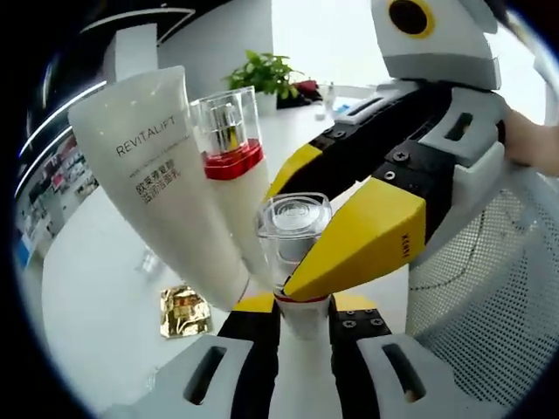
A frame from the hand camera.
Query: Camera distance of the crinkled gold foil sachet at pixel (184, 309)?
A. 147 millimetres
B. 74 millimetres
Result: A
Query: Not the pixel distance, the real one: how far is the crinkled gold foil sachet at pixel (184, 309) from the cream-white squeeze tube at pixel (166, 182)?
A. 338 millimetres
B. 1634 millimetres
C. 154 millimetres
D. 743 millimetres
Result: C
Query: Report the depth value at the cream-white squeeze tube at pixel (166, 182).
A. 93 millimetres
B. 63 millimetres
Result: B
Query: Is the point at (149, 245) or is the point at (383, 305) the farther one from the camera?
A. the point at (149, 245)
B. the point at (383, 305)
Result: B
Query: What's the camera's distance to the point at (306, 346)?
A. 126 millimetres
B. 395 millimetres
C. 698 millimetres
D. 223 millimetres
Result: A
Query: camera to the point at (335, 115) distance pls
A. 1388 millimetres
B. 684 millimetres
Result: B
